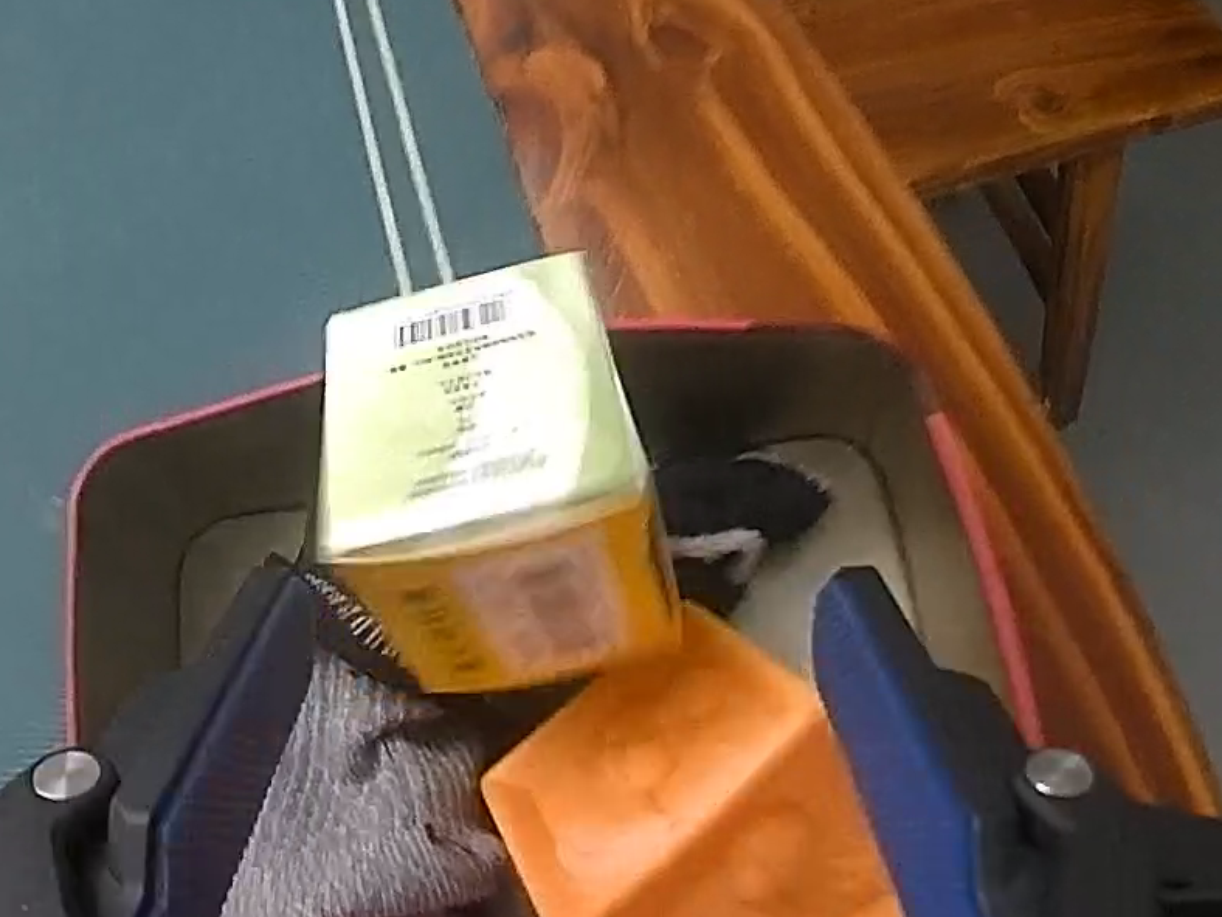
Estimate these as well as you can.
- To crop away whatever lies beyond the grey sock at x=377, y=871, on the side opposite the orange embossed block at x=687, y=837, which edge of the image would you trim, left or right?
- Left
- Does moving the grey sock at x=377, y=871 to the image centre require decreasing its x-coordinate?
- No
